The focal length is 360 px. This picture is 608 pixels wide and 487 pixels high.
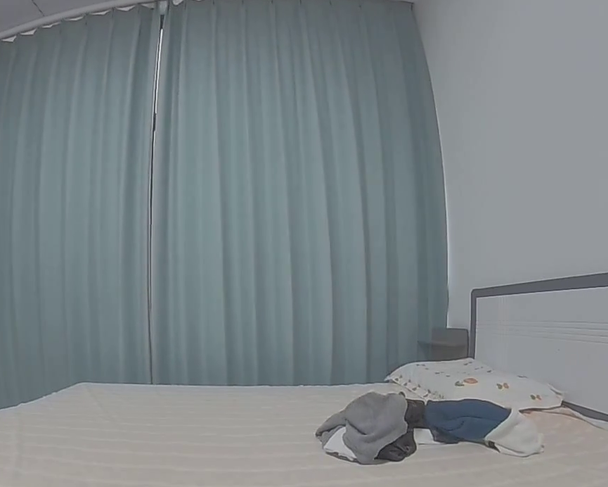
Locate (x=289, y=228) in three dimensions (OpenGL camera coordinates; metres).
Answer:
(-0.077, 0.083, -2.030)

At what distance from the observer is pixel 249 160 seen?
2.092m

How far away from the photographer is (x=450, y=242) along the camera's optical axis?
2129 mm

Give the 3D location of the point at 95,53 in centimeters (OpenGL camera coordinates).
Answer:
(-130.7, 136.0, -218.5)

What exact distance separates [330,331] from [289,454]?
124.9cm

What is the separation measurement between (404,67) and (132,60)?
67.02 inches

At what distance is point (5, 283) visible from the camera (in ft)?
5.867

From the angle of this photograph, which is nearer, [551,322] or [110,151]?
[551,322]

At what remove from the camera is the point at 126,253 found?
1908 millimetres

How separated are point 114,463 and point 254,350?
129.7cm

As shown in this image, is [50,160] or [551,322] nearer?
[551,322]

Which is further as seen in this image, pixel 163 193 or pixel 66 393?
pixel 163 193

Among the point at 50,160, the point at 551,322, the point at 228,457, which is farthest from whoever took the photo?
the point at 50,160

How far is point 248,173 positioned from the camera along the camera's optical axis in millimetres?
2074

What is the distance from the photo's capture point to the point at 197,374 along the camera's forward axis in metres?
1.806

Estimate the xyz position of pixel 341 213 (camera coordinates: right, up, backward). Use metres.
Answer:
(0.207, 0.167, -2.089)

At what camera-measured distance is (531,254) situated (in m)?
1.446

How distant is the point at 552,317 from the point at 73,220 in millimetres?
2389

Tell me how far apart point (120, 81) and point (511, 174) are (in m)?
2.222

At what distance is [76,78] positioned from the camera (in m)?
2.133

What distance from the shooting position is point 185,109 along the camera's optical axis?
2.129 metres

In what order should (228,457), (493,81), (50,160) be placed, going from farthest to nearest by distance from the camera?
(50,160) > (493,81) > (228,457)

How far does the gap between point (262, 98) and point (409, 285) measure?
4.493 ft
